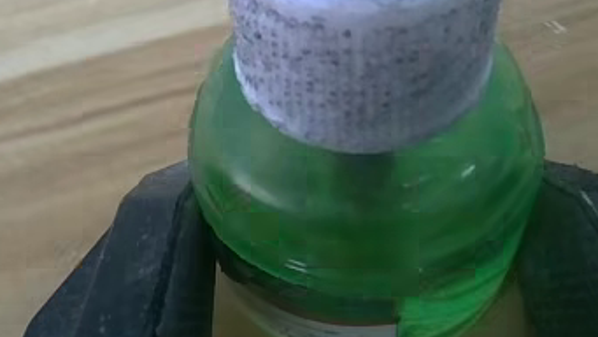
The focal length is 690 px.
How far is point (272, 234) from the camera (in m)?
0.072
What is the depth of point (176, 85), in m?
0.131
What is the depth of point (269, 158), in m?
0.069
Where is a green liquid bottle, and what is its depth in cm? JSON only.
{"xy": [360, 255], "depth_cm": 7.1}
